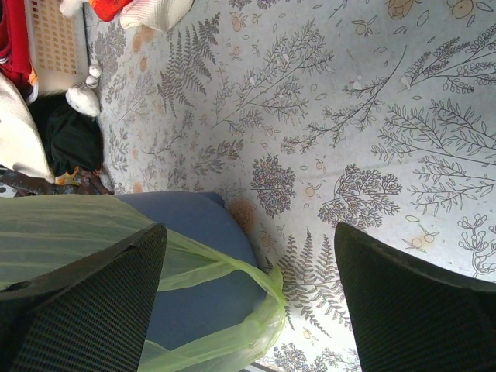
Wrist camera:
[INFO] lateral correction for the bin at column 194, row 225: left
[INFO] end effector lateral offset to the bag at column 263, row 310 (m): 0.014 to the right
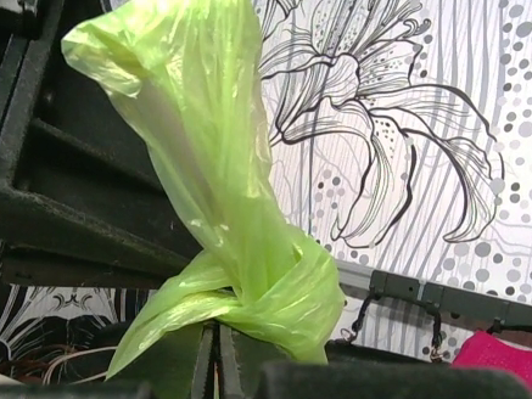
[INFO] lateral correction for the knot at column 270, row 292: right
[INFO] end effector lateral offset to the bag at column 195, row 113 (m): 0.005 to the left
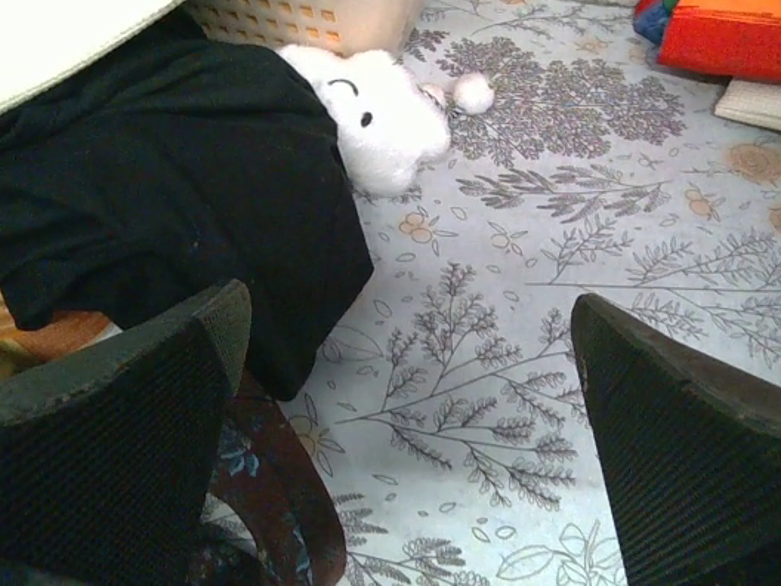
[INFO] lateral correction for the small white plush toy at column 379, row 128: left
